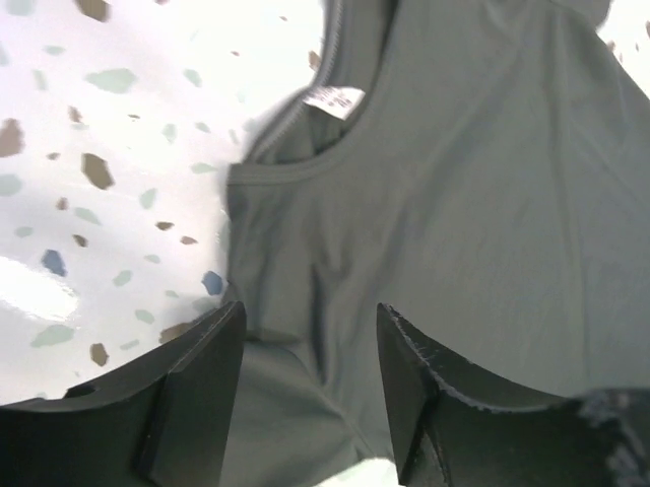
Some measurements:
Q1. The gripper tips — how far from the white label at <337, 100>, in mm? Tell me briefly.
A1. My estimate: 164 millimetres.

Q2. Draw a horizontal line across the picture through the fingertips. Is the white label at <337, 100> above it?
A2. Yes.

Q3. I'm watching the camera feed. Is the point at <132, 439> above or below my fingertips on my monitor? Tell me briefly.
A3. The point at <132, 439> appears below the fingertips in the camera image.

